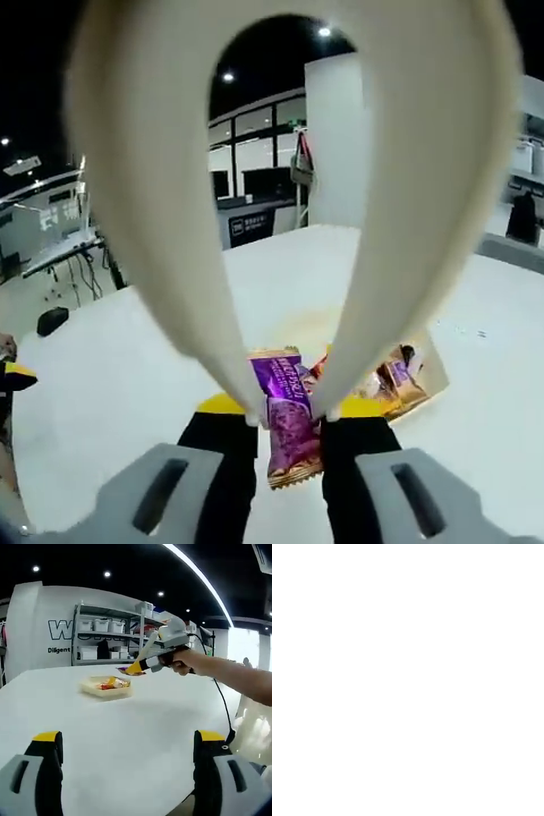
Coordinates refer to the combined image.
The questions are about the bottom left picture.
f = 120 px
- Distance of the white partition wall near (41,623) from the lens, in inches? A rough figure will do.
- Estimated at 69 inches.
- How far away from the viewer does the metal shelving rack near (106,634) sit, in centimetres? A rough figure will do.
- It's 228 centimetres away.
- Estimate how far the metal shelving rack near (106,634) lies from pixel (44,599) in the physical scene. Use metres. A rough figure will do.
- Best guess: 1.82 metres.
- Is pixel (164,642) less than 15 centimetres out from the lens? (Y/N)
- N
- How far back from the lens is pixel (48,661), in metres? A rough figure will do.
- Roughly 2.10 metres from the viewpoint.
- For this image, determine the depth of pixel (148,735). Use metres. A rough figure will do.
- Looks like 0.23 metres.
